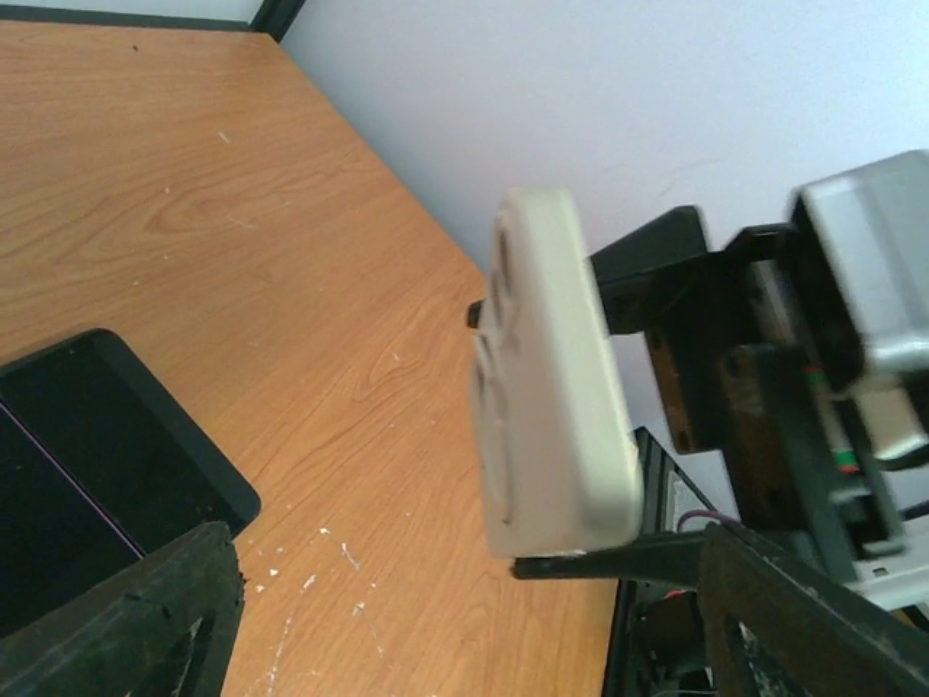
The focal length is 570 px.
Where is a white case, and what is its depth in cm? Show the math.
Pixel: (559, 458)
Edge pixels: (528, 190), (569, 552)
Apparent size = √((569 − 528)² + (552 − 190)²) = 364 px
Actual size ≈ 7.4 cm
Depth = focal length × actual size / apparent size = 570 × 7.4 / 364 = 11.6 cm
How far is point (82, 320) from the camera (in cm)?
33.8
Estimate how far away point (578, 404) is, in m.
0.103
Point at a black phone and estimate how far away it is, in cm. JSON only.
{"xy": [111, 472], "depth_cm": 29.6}
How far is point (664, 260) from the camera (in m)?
0.178
